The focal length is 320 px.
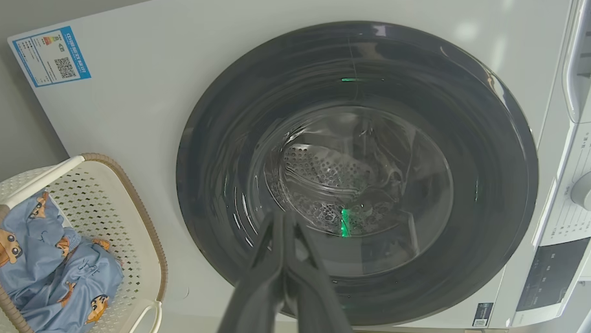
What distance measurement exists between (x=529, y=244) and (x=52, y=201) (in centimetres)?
71.3

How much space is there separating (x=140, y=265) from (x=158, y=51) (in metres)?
0.358

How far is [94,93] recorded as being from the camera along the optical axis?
430 mm

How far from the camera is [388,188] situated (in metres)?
0.504

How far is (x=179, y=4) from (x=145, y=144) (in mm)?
199

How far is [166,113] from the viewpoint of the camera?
0.433 metres

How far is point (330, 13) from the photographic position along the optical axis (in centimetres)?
34.7

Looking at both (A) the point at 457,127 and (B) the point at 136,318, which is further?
(B) the point at 136,318

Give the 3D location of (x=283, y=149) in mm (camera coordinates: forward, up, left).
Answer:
(490, 25, 19)

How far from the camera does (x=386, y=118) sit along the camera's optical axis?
0.435m

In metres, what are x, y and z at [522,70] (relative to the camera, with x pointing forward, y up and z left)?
(0.358, 0.103, -0.245)

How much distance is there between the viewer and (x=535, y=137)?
40.2 cm

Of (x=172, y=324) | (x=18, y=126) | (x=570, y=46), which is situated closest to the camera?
(x=570, y=46)

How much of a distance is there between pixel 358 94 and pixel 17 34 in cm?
51.0

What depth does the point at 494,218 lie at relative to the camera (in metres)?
0.428

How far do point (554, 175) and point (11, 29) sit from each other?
2.590ft

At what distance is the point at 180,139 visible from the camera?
0.418 meters

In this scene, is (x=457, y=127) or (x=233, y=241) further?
(x=233, y=241)

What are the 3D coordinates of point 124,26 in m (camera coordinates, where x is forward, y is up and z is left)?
(0.386, 0.172, 0.210)

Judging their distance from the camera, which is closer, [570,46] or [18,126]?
[570,46]

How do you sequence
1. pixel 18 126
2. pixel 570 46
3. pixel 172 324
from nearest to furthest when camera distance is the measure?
pixel 570 46, pixel 18 126, pixel 172 324

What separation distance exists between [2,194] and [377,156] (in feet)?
1.561

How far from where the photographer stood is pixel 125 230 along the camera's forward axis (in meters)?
0.505
